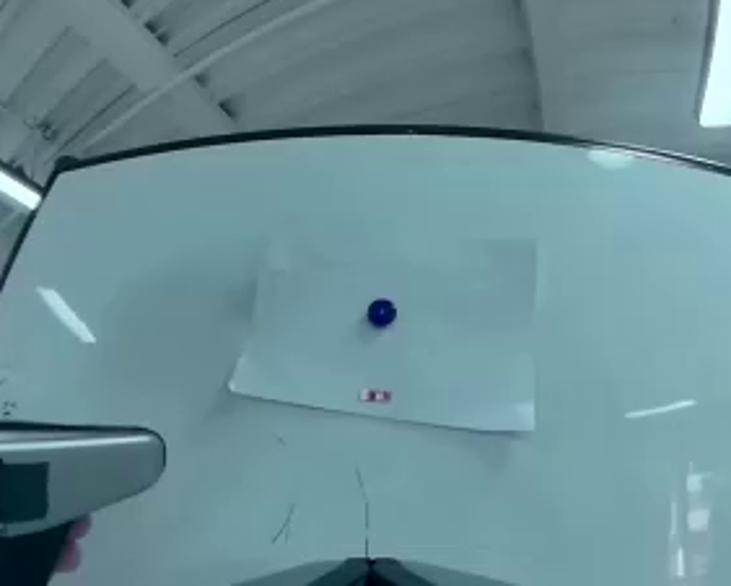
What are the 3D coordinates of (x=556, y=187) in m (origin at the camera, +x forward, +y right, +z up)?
(0.466, 0.235, 0.137)

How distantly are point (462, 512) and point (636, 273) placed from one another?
12.89 inches

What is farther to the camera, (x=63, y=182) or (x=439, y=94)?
(x=439, y=94)

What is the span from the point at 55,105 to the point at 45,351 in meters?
2.189

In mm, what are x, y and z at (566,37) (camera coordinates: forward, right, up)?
(1295, 729, 980)

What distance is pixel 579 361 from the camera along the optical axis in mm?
355

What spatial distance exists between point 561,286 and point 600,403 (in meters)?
0.130

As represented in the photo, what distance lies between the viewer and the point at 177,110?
1772 millimetres

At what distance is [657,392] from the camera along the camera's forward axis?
13.03 inches

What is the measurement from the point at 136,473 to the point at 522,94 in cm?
194.1

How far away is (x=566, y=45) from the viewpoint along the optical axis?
51.46 inches

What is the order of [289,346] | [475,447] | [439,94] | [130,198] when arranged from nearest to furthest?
[475,447], [289,346], [130,198], [439,94]

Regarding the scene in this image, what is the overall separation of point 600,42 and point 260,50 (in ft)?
4.484

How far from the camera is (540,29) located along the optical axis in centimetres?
125.9

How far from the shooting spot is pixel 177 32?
1.511 metres

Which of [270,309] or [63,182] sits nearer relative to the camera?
[270,309]

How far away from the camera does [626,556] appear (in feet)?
0.850

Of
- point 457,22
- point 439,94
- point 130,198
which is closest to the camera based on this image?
point 130,198

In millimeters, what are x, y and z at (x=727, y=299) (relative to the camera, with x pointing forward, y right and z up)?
(374, 430, 12)

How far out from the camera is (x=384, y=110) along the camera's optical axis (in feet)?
5.919

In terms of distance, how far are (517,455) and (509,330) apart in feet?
0.405

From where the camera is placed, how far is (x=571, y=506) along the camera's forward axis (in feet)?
0.945

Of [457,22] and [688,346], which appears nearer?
[688,346]
